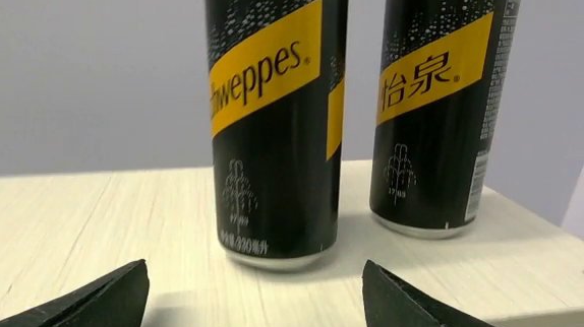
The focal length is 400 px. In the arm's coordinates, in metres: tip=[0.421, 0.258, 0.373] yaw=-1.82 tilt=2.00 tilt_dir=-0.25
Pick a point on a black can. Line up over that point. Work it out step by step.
Black can: at (449, 29)
Spot straight below the gripper: (254, 311)
Error right in the picture ≈ 0.081 m
Error up in the picture ≈ 0.056 m
Picture right, in the arm's axes = (cos(yaw), sin(yaw)) = (cos(-1.82), sin(-1.82)) = (-0.247, -0.969)
Picture up, in the arm's axes = (-sin(yaw), cos(yaw)) = (0.969, -0.247)
Move = error right * picture right + error up * picture up = 0.081 * (-0.247, -0.969) + 0.056 * (0.969, -0.247) = (0.034, -0.092) m
New position = tip + move = (0.421, 0.258) + (0.034, -0.092) = (0.455, 0.166) m
Distance to move = sqrt(0.034^2 + (-0.092)^2) = 0.098 m
Already lined up (within 0.02 m)? 0.098 >= 0.02, so no
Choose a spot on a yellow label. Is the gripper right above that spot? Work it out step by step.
Yellow label: at (275, 62)
Spot straight below the gripper: (254, 311)
Error right in the picture ≈ 0.009 m
Error up in the picture ≈ 0.026 m
Picture right, in the arm's axes = (cos(yaw), sin(yaw)) = (cos(-1.82), sin(-1.82)) = (-0.247, -0.969)
Picture up, in the arm's axes = (-sin(yaw), cos(yaw)) = (0.969, -0.247)
Move = error right * picture right + error up * picture up = 0.009 * (-0.247, -0.969) + 0.026 * (0.969, -0.247) = (0.023, -0.015) m
New position = tip + move = (0.421, 0.258) + (0.023, -0.015) = (0.444, 0.243) m
Distance to move = sqrt(0.023^2 + (-0.015)^2) = 0.027 m
Lined up (within 0.02 m)? 0.027 >= 0.02, so no
